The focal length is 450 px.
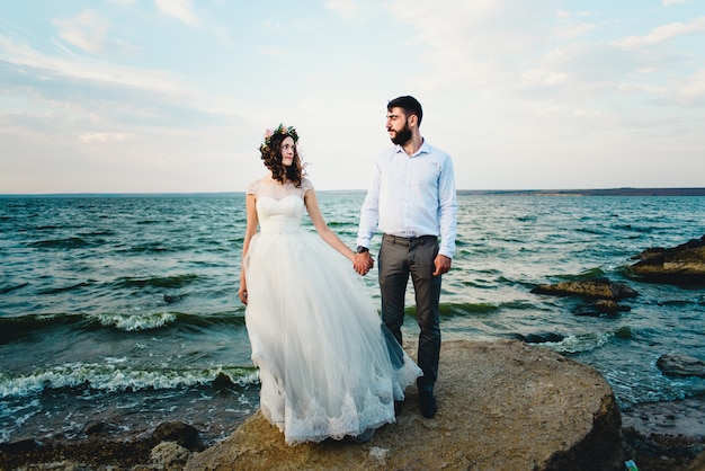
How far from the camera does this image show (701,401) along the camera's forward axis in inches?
233

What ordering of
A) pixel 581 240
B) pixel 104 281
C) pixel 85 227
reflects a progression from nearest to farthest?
pixel 104 281
pixel 581 240
pixel 85 227

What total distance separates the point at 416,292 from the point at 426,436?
3.83ft

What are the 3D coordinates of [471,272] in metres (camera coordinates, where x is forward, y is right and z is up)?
(17.14, 4.52, -1.39)

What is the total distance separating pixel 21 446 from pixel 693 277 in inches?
706

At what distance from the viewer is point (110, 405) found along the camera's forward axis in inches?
247

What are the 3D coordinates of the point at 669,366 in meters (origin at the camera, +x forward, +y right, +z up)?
(7.00, 4.93, -2.04)

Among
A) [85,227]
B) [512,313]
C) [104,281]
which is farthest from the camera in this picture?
[85,227]

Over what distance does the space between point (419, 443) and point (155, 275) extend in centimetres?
1443

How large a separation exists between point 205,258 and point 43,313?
30.9ft

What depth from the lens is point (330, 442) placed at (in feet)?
11.2

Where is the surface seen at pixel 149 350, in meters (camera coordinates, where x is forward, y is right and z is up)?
(8.52, -3.84, -2.18)

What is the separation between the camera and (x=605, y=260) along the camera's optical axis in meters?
20.3

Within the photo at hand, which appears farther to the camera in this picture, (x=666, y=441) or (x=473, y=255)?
(x=473, y=255)

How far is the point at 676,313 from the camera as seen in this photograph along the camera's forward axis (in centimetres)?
1102

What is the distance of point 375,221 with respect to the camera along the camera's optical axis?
4.16 meters

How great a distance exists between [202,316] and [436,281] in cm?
807

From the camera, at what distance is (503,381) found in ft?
14.8

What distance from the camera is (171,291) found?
13.6m

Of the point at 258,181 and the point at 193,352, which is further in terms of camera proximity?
the point at 193,352

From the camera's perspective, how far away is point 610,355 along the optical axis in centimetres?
800

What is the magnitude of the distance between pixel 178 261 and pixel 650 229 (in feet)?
117

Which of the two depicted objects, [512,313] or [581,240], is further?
[581,240]
